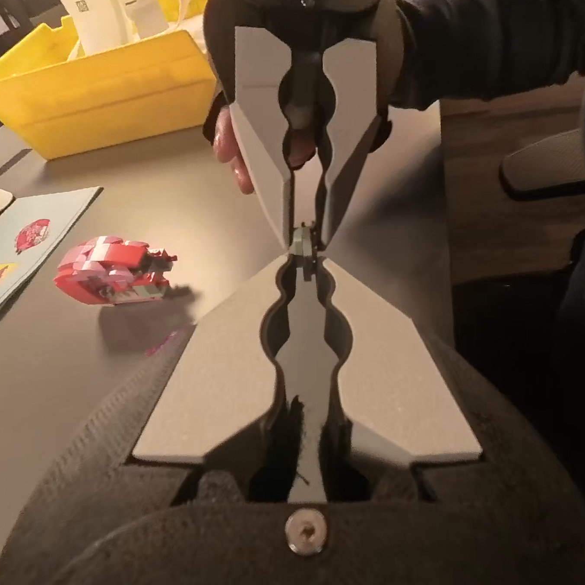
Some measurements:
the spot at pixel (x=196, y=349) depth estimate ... 3.5 inches
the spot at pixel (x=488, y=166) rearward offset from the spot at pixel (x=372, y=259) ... 40.8 inches
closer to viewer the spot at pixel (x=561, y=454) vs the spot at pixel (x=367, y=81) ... the spot at pixel (x=367, y=81)
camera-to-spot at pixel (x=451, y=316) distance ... 7.6 inches
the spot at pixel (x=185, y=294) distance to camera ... 10.3 inches
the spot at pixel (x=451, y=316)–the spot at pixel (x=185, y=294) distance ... 7.2 inches
